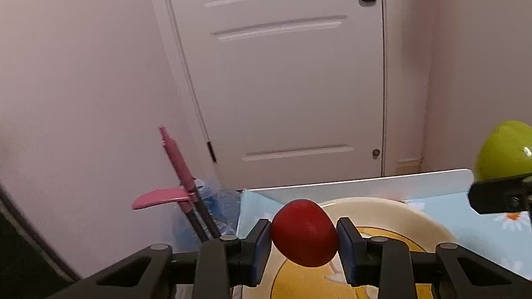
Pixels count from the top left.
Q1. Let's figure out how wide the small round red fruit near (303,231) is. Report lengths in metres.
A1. ~0.033 m

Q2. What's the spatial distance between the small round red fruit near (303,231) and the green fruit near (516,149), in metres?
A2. ~0.118 m

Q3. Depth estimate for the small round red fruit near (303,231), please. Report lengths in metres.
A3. ~0.138 m

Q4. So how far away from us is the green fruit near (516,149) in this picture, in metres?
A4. ~0.141 m

